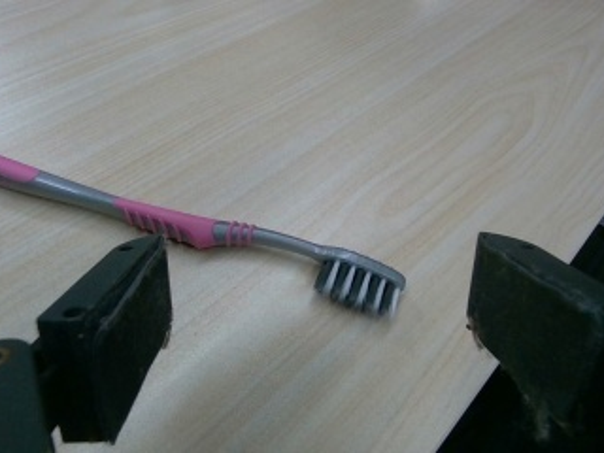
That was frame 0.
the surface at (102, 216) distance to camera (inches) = 5.9
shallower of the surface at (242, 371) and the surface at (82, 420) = surface at (82, 420)
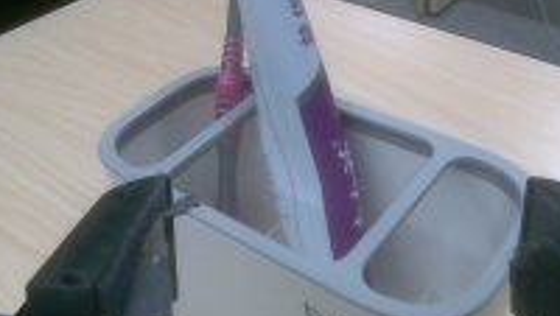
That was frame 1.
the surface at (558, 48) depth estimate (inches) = 64.1
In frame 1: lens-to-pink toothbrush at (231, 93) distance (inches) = 9.7
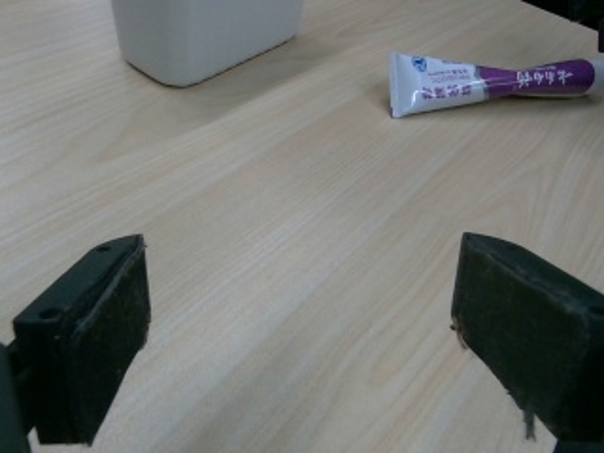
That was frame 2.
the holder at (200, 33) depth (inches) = 9.5
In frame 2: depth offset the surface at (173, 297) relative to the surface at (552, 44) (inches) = -10.4
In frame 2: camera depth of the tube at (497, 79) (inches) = 12.1
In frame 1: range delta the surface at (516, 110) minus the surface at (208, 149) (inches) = 7.0
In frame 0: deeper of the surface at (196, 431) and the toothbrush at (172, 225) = toothbrush at (172, 225)
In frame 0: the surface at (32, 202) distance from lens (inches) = 5.8
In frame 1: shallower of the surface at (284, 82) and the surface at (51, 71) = surface at (284, 82)
